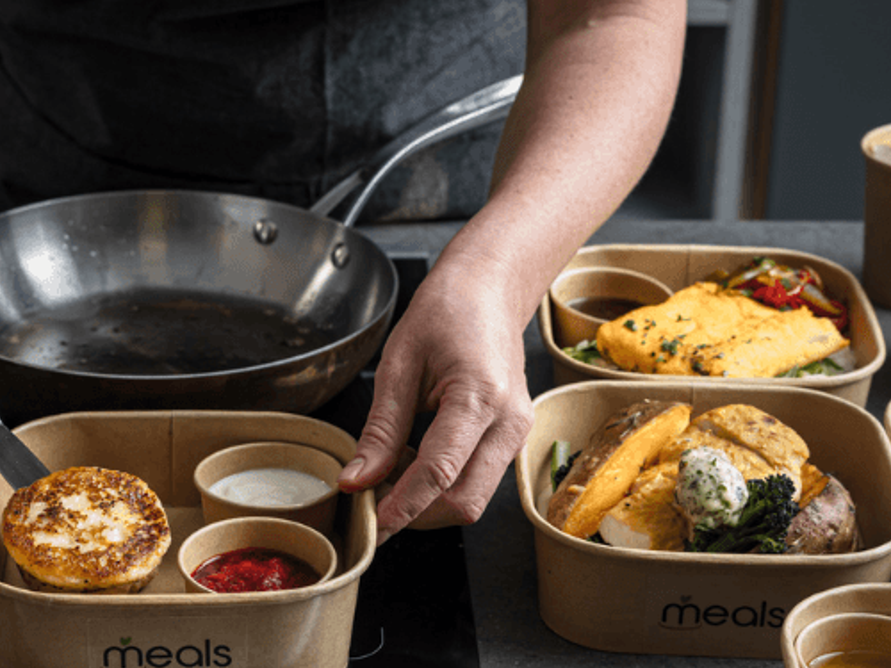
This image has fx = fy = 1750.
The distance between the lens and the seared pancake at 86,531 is 79.5 centimetres.
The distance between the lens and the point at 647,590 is 80.4 centimetres.
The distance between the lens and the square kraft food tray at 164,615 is 75.1 centimetres.
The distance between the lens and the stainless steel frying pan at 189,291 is 107.6 centimetres.
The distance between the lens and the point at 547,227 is 92.7 centimetres.
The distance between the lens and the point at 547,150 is 95.6 centimetres.
